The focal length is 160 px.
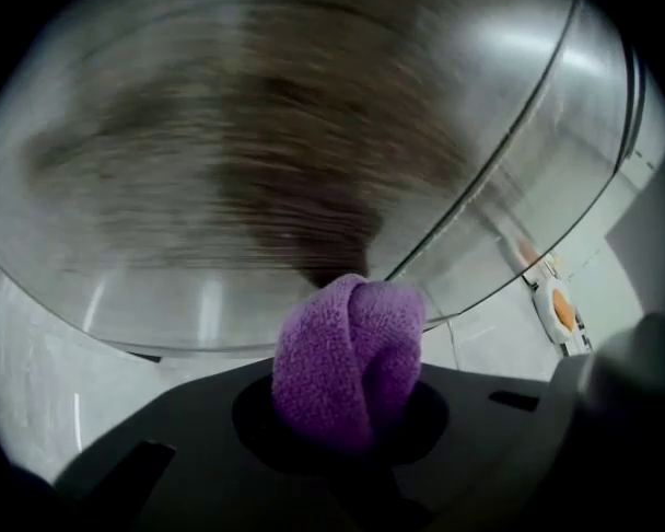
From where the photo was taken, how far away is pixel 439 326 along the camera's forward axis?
1.952 ft

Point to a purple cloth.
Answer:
(349, 357)

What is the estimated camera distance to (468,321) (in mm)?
679

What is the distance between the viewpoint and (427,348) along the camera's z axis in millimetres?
518

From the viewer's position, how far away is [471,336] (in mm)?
625

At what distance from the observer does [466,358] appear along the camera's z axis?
1.775 ft
